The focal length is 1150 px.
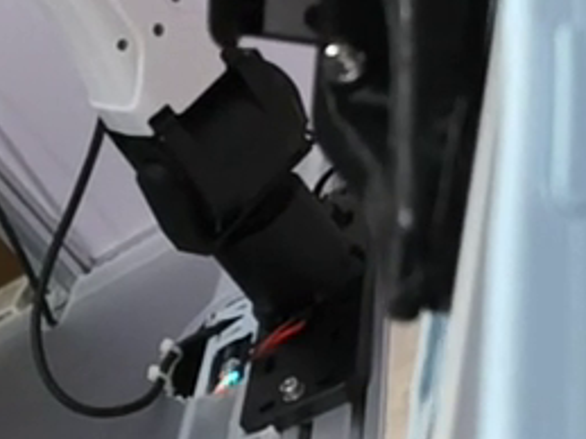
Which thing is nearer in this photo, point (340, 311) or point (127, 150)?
point (127, 150)

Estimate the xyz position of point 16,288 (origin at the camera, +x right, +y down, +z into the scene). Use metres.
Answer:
(-0.226, 0.056, 0.930)

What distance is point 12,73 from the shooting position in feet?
2.660

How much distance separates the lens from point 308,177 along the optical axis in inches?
29.31

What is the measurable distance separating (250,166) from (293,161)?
2.7 centimetres

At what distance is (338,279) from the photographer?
604mm

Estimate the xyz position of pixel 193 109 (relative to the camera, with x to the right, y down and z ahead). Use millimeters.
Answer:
(-46, -51, 533)

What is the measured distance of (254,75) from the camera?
547 millimetres

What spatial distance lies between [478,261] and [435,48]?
0.161ft

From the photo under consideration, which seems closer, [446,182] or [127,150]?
[446,182]

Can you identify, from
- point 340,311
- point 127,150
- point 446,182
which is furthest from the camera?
point 340,311

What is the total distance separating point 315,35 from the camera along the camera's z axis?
20.0 cm

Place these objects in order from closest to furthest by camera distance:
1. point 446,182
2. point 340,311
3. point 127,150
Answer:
point 446,182 < point 127,150 < point 340,311

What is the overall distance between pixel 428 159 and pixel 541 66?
0.106 feet

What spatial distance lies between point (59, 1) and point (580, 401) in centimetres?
46.1

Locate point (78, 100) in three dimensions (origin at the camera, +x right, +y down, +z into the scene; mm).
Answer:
(-153, -85, 815)

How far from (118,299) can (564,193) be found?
2.441ft

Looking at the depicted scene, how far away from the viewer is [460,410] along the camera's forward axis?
0.070 m

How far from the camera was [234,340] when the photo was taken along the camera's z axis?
653 mm

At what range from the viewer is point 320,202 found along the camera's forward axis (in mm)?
611

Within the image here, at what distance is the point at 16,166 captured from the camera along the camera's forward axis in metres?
0.853

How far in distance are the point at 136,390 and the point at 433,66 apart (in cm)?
57.9
